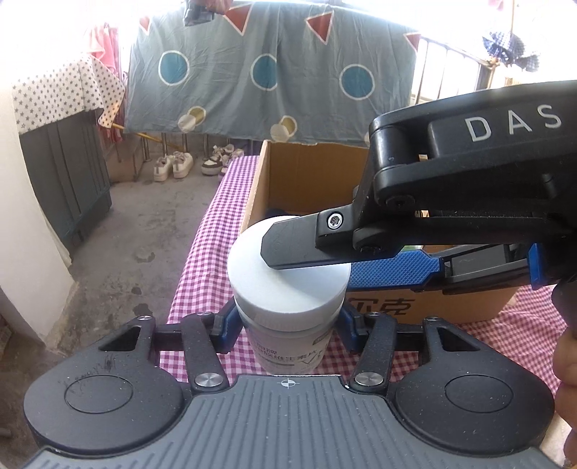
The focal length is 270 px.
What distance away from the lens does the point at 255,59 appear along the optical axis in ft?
3.975

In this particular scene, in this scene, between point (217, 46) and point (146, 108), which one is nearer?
point (217, 46)

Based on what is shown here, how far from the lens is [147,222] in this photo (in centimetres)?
108.3

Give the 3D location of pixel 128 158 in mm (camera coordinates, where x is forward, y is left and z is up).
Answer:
(1425, 1004, 501)

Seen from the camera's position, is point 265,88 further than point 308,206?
Yes

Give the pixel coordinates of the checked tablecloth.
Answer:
(202, 259)

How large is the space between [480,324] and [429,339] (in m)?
0.262

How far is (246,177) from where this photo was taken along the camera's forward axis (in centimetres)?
47.6

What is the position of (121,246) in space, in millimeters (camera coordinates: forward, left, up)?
(945, 679, -32)

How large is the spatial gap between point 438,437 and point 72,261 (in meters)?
1.214

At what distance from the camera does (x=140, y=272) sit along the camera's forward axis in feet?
2.821

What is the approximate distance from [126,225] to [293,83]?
44.04 inches

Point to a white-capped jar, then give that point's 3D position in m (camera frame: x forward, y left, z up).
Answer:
(289,281), at (0.099, 0.000, -0.016)

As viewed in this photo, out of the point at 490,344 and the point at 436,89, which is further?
the point at 436,89

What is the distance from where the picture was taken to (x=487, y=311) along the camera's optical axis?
0.787 feet

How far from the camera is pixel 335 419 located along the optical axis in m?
0.048

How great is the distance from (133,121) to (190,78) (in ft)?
1.446

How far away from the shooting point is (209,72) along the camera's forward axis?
48.80 inches

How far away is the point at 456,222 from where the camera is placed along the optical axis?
0.217ft
